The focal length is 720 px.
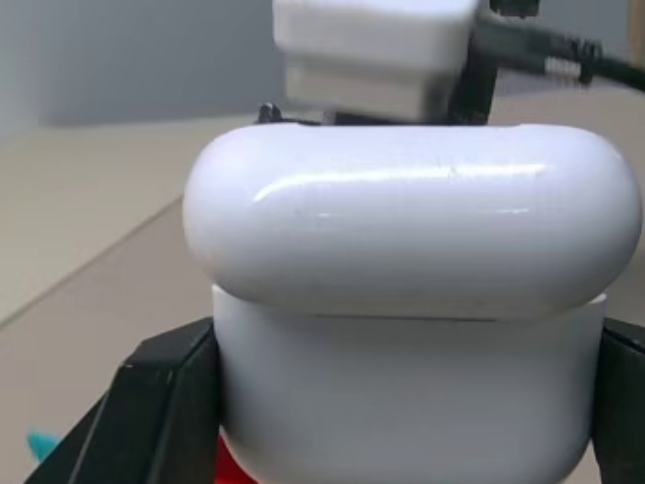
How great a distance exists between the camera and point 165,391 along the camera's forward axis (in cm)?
7.7

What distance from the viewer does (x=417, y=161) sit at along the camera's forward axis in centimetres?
7.6

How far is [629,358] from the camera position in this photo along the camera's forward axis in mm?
84

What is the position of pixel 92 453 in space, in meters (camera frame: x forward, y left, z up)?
(0.067, 0.022, -0.020)

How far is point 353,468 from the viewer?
0.089m

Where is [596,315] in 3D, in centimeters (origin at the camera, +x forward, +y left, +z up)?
(8.7, -3.4, -0.9)

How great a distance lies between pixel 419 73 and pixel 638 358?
0.096 metres

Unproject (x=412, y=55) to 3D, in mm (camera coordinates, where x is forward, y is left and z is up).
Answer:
(160, -19, 40)

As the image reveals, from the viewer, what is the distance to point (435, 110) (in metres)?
0.171

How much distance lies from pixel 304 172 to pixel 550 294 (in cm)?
2.9

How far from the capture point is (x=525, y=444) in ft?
0.287

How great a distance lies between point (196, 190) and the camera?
79 mm

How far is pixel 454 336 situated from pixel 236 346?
0.027 metres

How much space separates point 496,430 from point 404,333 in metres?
0.017

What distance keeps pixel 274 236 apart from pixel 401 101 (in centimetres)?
10.1

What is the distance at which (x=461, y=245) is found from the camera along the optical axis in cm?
7.4

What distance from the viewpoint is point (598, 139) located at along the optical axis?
7.9 cm

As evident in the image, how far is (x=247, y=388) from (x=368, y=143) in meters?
0.034
